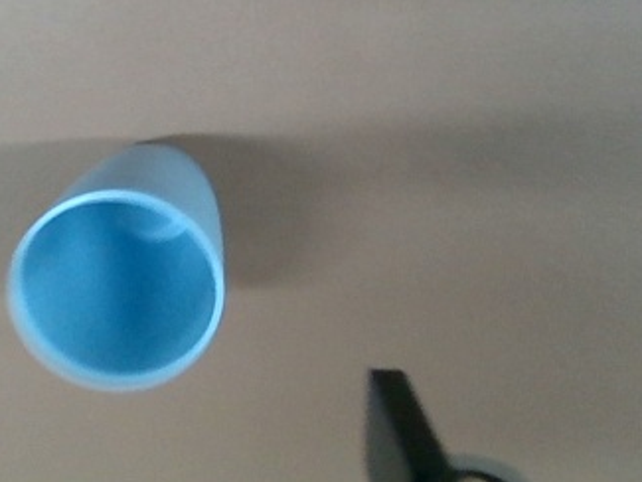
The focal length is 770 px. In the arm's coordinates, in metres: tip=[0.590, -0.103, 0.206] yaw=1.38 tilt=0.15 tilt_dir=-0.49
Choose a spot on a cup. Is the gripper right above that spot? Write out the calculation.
Cup: pixel (119, 279)
Going straight down, the gripper lands at: (209, 225)
Gap right in the picture ≈ -0.047 m
Gap up in the picture ≈ -0.049 m
Picture right, in the arm's axes = (cos(yaw), sin(yaw)) = (cos(1.38), sin(1.38)) = (0.190, 0.982)
Picture up, in the arm's axes = (-sin(yaw), cos(yaw)) = (-0.982, 0.190)
Move = gap right · picture right + gap up · picture up = -0.047 · (0.190, 0.982) + (-0.049) · (-0.982, 0.190) = (0.039, -0.055) m
Goal = tip + move = (0.590, -0.103) + (0.039, -0.055) = (0.629, -0.158) m
Length of the move = √(0.039² + (-0.055)²) = 0.067 m
Lined up (within 0.02 m)? 0.067 ≥ 0.02, so no
